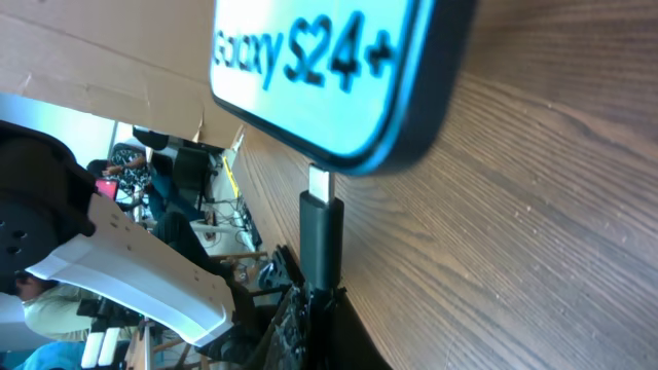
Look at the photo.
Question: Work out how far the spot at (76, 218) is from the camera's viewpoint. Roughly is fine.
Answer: 23 cm

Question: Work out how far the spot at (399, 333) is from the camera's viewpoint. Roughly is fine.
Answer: 36 cm

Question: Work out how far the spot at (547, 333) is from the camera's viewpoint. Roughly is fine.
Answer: 25 cm

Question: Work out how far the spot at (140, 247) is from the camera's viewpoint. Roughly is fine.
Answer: 28 cm

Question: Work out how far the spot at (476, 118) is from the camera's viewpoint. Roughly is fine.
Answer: 34 cm

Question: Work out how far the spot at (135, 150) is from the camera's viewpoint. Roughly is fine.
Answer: 301 cm

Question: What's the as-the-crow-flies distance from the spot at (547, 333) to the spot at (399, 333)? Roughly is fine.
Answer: 15 cm

